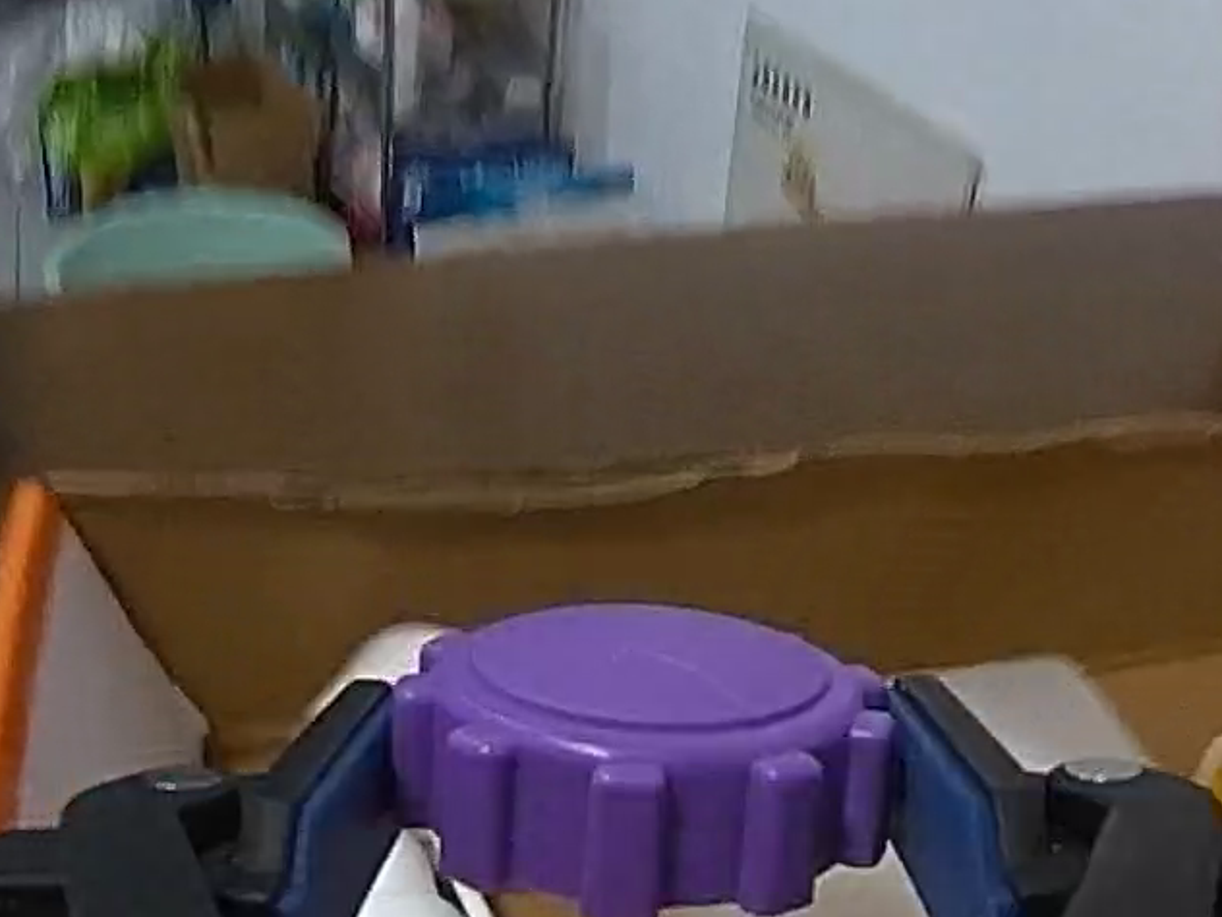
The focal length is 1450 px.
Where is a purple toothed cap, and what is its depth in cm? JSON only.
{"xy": [629, 763], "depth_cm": 11.9}
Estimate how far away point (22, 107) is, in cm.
232.2
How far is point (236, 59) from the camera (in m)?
2.37
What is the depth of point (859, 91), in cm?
131.9
